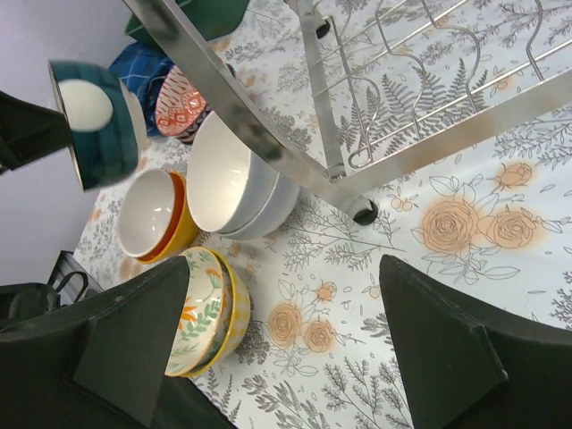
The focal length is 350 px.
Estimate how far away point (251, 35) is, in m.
0.543
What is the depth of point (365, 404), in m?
0.262
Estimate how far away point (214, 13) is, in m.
0.553
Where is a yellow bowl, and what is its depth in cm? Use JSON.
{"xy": [241, 298], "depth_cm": 32.5}
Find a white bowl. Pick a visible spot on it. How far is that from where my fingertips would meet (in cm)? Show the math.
Where the fingertips would meet: at (283, 263), depth ≈ 14.9 cm
White bowl: at (146, 212), depth ≈ 48.5 cm
Ahead = object depth - fingertip depth = 48.5 - 14.9 = 33.6 cm
Right of the fingertips ≈ -19.3 cm
Down from the fingertips ≈ -2.8 cm
Distance = √(ahead² + right² + down²) = √(33.6² + (-19.3)² + (-2.8)²) = 38.8 cm
